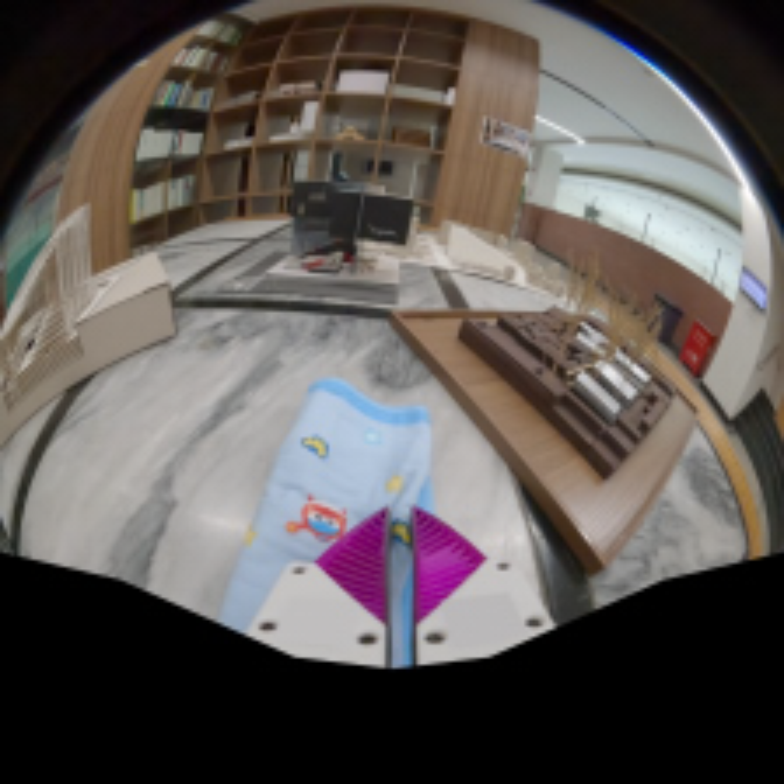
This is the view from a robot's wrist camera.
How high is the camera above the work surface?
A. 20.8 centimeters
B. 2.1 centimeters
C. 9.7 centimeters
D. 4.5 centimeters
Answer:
A.
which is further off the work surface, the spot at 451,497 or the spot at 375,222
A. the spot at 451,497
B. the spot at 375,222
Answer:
B.
